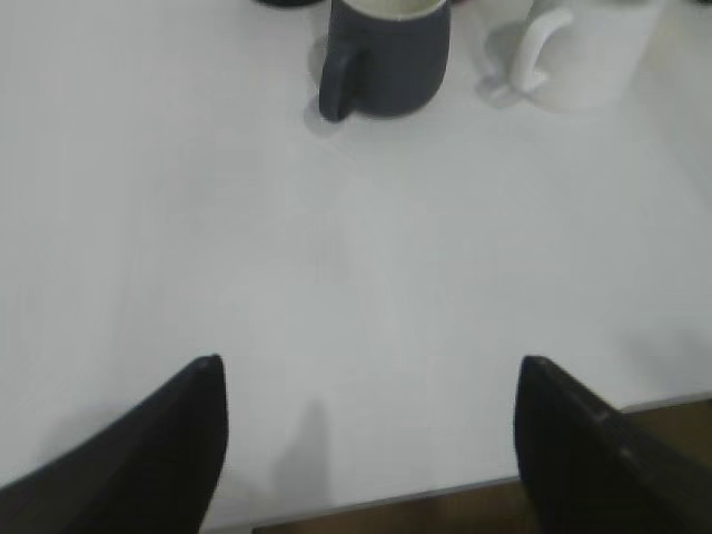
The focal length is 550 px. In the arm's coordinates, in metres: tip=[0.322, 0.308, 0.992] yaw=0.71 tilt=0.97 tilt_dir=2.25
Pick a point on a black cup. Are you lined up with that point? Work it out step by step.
Black cup: pixel (389, 45)
Where the gripper would land if it went straight down: (348, 516)
Error right in the picture ≈ 0.021 m
Error up in the picture ≈ 0.254 m
Picture right, in the arm's axes = (cos(yaw), sin(yaw)) = (cos(0.71), sin(0.71)) = (0.758, 0.652)
Picture up, in the arm's axes = (-sin(yaw), cos(yaw)) = (-0.652, 0.758)
Move = error right · picture right + error up · picture up = 0.021 · (0.758, 0.652) + 0.254 · (-0.652, 0.758) = (-0.150, 0.206) m
Goal = tip + move = (0.322, 0.308) + (-0.150, 0.206) = (0.172, 0.514) m
Length of the move = √((-0.150)² + 0.206²) = 0.255 m
Lined up (within 0.02 m)? 0.255 ≥ 0.02, so no
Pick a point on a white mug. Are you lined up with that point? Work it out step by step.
White mug: pixel (582, 47)
Where the gripper would land if it went straight down: (348, 516)
Error right in the picture ≈ 0.153 m
Error up in the picture ≈ 0.284 m
Picture right, in the arm's axes = (cos(yaw), sin(yaw)) = (cos(0.71), sin(0.71)) = (0.758, 0.652)
Picture up, in the arm's axes = (-sin(yaw), cos(yaw)) = (-0.652, 0.758)
Move = error right · picture right + error up · picture up = 0.153 · (0.758, 0.652) + 0.284 · (-0.652, 0.758) = (-0.069, 0.315) m
Goal = tip + move = (0.322, 0.308) + (-0.069, 0.315) = (0.253, 0.623) m
Length of the move = √((-0.069)² + 0.315²) = 0.322 m
Lined up (within 0.02 m)? 0.322 ≥ 0.02, so no
